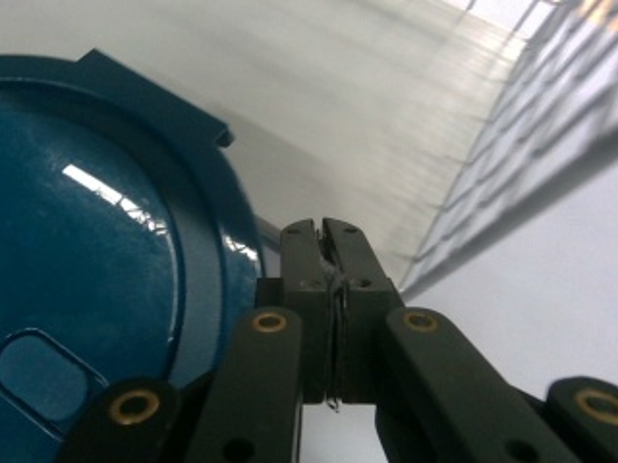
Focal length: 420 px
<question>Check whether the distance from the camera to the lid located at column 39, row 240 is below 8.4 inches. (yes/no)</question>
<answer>yes</answer>
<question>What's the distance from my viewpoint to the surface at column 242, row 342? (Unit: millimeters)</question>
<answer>roughly 67 millimeters</answer>
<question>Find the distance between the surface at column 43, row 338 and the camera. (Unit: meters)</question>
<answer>roughly 0.095 meters</answer>
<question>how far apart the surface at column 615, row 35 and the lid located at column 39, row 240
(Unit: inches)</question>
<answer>roughly 11.6 inches</answer>
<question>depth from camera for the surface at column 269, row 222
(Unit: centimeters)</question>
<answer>roughly 16.7 centimeters</answer>
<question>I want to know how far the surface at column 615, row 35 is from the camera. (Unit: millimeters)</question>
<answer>roughly 239 millimeters</answer>
